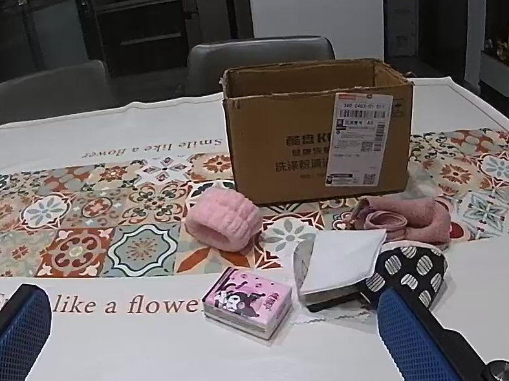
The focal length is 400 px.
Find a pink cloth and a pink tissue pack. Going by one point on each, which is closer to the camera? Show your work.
Pink cloth: at (224, 218), depth: about 42.9 cm
Pink tissue pack: at (252, 302), depth: about 35.2 cm
Depths: 35.2 < 42.9
Closer to the camera: pink tissue pack
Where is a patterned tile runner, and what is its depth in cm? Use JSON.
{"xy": [112, 221], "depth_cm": 54.3}
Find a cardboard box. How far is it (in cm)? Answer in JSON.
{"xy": [288, 148], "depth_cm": 47.7}
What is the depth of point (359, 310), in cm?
35.2
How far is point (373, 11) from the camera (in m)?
1.53
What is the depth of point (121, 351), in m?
0.35
